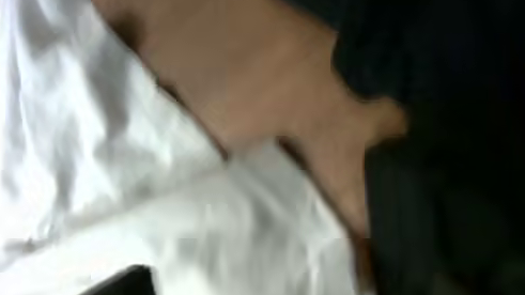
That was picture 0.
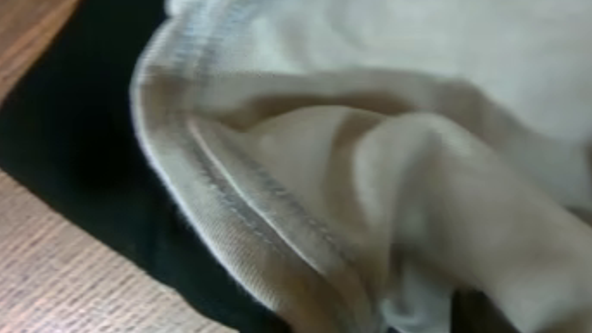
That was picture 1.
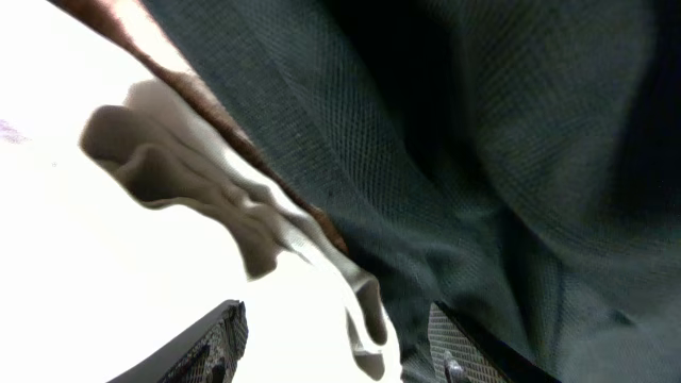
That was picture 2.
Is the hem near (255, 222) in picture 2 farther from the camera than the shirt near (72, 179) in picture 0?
Nope.
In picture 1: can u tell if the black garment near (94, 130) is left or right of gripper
Left.
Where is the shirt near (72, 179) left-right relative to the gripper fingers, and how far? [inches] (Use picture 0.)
6.4 in to the left.
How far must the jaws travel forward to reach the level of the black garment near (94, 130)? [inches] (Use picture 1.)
Approx. 2.2 in.
